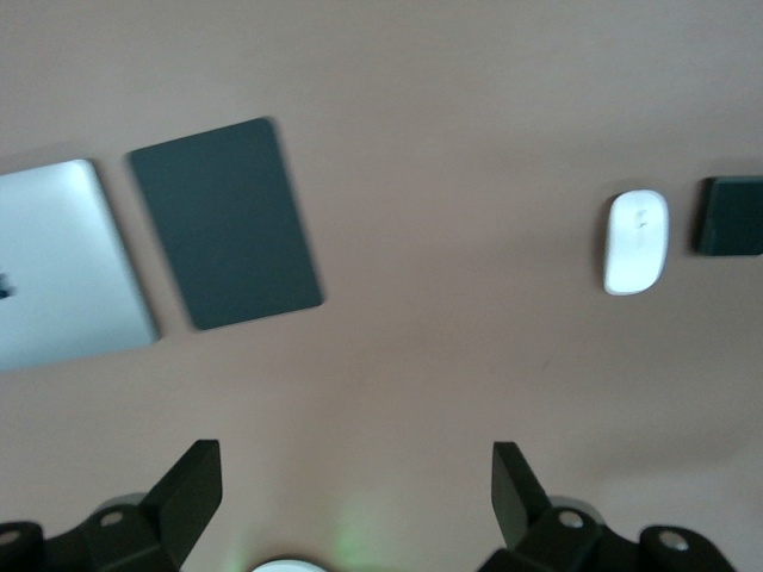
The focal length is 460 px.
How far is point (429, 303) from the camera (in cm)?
52.8
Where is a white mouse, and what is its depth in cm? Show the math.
Location: (637, 229)
Edge pixels: (633, 294), (641, 189)
Size in the image = sqrt((641 - 633)^2 + (294 - 189)^2) = 105 px
True size ≈ 11.4 cm
Distance from the camera = focal length * true size / size in the image = 460 * 11.4 / 105 = 49.9 cm
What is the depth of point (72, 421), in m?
0.576
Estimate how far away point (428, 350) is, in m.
0.548
